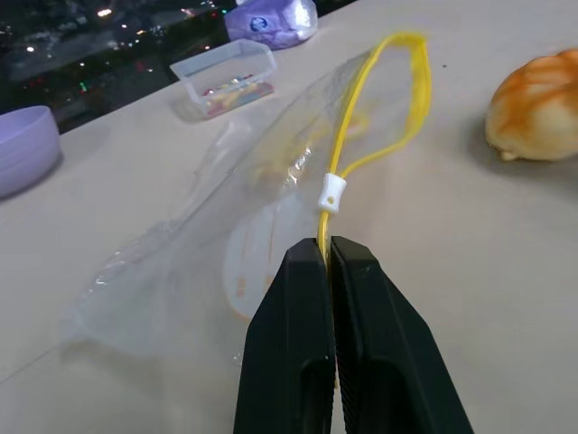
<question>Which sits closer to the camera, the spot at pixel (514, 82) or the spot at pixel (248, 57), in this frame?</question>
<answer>spot at pixel (514, 82)</answer>
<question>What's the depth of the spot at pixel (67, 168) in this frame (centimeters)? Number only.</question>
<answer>39</answer>
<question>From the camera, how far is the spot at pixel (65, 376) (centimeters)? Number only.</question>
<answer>17</answer>
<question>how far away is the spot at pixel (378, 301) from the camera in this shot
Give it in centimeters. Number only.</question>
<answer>7</answer>
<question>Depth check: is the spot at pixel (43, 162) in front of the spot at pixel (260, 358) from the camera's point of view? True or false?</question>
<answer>False.</answer>
